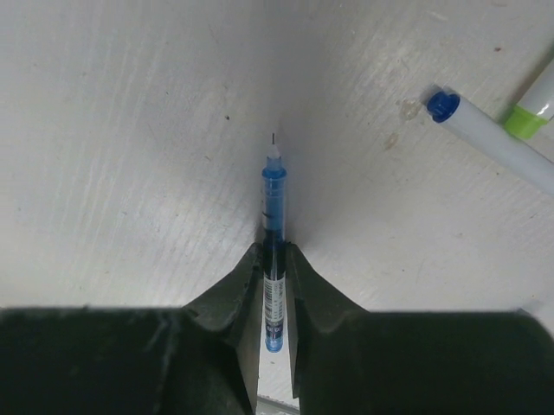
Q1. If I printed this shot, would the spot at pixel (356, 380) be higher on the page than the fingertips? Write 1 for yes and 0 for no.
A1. 0.

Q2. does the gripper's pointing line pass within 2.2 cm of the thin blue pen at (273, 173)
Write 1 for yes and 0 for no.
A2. 0

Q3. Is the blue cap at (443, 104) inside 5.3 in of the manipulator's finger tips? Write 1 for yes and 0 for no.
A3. 1

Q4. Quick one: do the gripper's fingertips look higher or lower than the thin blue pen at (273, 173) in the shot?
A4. Lower.

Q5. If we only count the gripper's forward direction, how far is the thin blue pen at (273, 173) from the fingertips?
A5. Roughly 0.6 cm.

